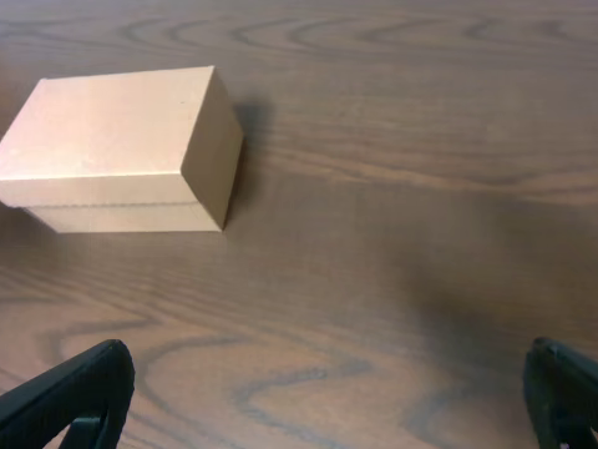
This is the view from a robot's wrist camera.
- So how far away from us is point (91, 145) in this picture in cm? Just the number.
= 36.2
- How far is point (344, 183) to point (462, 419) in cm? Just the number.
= 23.7
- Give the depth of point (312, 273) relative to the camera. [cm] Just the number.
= 37.3
